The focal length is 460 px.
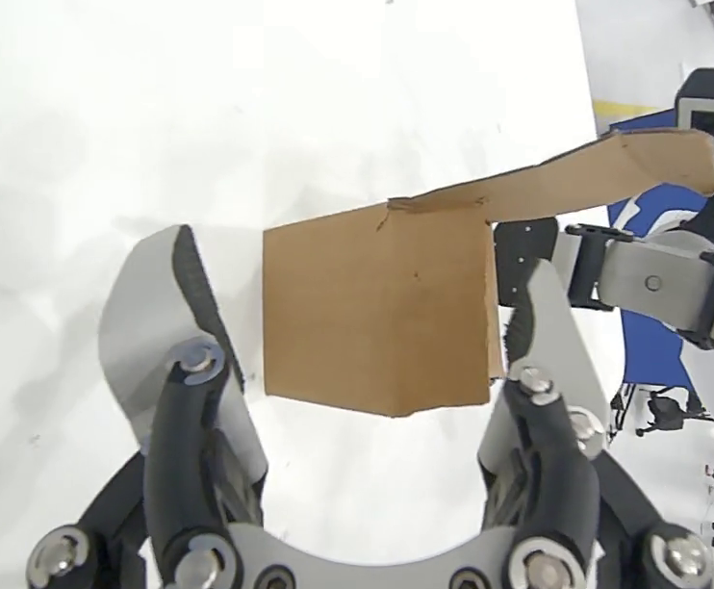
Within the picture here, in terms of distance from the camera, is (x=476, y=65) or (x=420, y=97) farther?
(x=476, y=65)

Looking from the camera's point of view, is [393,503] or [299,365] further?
[393,503]

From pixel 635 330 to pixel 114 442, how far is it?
125.1cm

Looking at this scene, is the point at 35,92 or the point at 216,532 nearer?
the point at 216,532

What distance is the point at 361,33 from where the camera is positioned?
28.2 cm

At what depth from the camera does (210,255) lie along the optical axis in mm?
206

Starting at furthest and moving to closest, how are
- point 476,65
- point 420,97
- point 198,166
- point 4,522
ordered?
point 476,65 > point 420,97 > point 198,166 > point 4,522

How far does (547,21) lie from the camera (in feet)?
1.655

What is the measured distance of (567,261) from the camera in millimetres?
259

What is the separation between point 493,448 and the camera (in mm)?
91

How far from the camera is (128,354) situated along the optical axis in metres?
0.086

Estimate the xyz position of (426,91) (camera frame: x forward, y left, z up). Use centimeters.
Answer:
(33.0, -5.2, 15.0)

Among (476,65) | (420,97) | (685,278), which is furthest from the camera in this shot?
(476,65)

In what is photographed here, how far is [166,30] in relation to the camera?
192mm

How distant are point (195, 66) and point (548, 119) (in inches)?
16.43

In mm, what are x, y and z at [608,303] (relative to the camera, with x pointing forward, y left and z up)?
(263, -147, -6)

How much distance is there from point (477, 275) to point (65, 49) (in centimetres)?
17.3

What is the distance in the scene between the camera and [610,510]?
7.5cm

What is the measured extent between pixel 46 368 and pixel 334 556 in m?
0.175

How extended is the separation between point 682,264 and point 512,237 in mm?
88

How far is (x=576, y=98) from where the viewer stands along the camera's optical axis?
1.837 feet

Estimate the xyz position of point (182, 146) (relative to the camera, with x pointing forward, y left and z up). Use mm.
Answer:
(197, 76, 64)

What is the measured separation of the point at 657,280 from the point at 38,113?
0.298 metres
